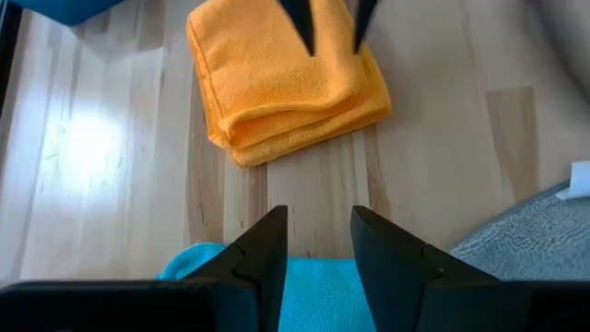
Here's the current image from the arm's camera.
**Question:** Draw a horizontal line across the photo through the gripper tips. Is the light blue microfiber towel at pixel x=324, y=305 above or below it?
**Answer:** The light blue microfiber towel at pixel x=324, y=305 appears below the gripper tips in the photo.

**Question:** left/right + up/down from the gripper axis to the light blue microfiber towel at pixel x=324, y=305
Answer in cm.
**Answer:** In gripper coordinates, pointing the fingers straight at the light blue microfiber towel at pixel x=324, y=305 calls for a shift of 0.7 centimetres right and 9.0 centimetres down.

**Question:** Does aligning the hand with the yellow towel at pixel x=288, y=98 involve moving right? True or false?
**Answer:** False

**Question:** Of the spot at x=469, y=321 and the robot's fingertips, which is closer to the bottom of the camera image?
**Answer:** The spot at x=469, y=321 is nearer the bottom of the camera image than the robot's fingertips.

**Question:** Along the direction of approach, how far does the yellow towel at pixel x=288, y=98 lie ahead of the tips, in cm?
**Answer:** Measured along the approach axis, the fingertips are short of the yellow towel at pixel x=288, y=98 by 15.4 centimetres.

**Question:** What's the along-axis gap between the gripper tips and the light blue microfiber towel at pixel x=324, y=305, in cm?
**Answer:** For the fingertips to be even with the light blue microfiber towel at pixel x=324, y=305, the arm must advance 5.0 centimetres.

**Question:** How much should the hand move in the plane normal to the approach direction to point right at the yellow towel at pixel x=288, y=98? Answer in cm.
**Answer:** In the gripper frame, pointing the fingers straight at the yellow towel at pixel x=288, y=98 calls for a shift of 1.8 centimetres left and 2.6 centimetres up.

